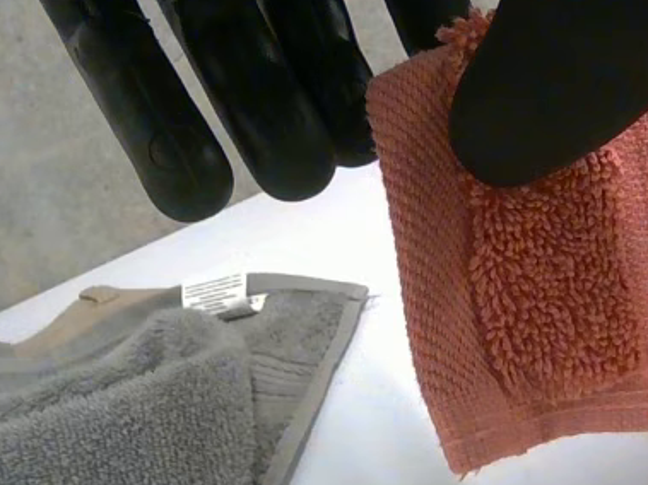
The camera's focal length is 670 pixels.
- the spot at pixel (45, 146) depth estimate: 630 millimetres
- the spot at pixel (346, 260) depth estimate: 435 millimetres
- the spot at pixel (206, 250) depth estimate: 578 millimetres
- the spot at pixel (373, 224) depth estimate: 475 millimetres
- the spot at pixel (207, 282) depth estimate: 370 millimetres
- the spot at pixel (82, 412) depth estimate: 244 millimetres
